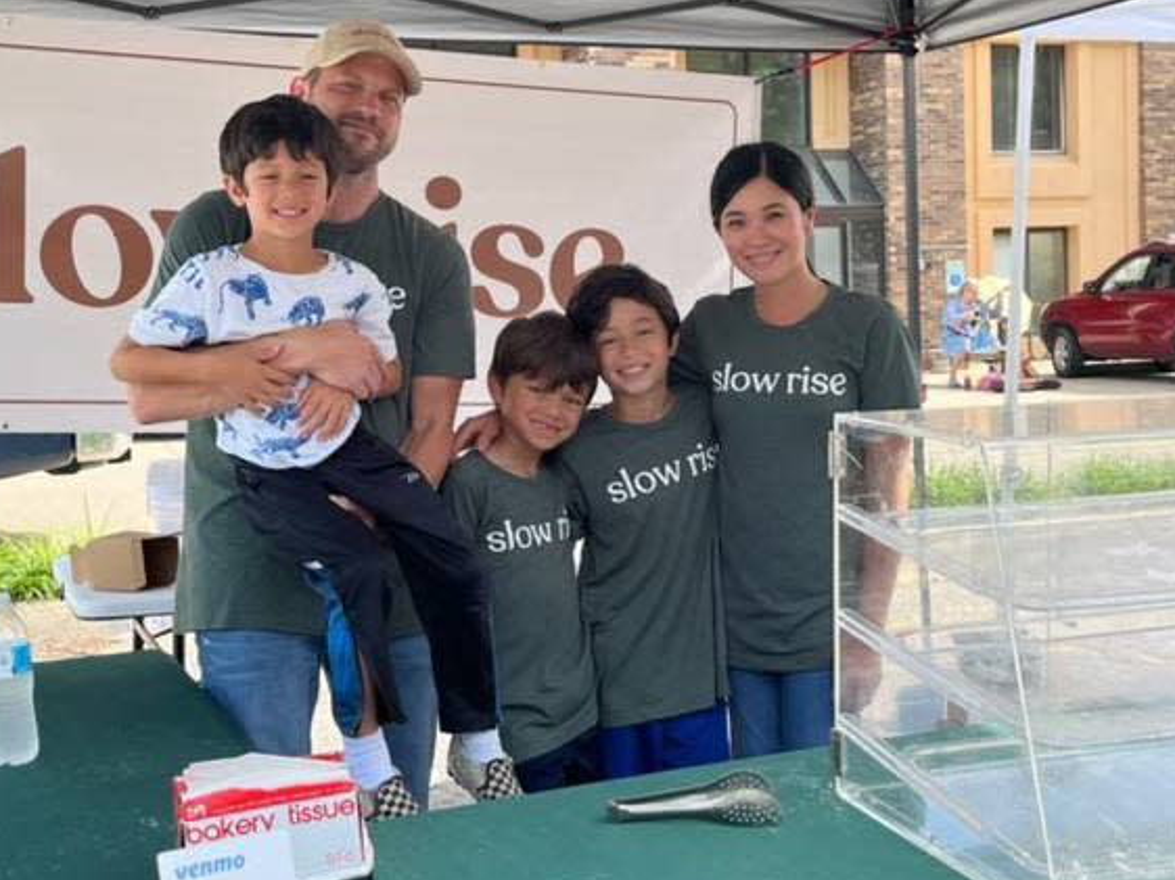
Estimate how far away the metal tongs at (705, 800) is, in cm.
195.4
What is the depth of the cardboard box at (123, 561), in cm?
407.0
